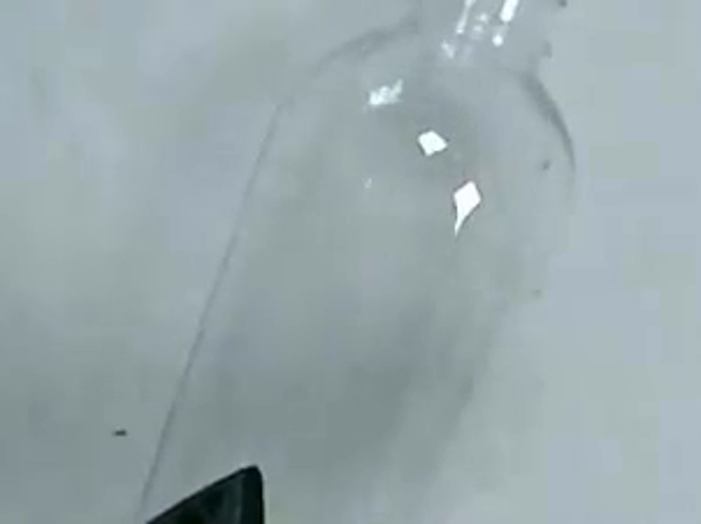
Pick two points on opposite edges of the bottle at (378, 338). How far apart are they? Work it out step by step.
Physical size ~ 4.6 cm
Edge pixels: (222, 272), (474, 379)
Size in pixels = sqrt((474 - 222)**2 + (379 - 272)**2) = 274 px
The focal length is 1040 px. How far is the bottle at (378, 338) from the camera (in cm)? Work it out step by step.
Depth = focal length * physical size / size in pixels = 1040 * 4.6 / 274 = 17.5 cm
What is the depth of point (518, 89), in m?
0.17
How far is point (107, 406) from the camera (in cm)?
17.6
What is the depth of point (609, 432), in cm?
17.9
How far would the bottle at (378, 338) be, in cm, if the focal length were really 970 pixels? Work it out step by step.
Depth = focal length * physical size / size in pixels = 970 * 4.6 / 274 = 16.3 cm
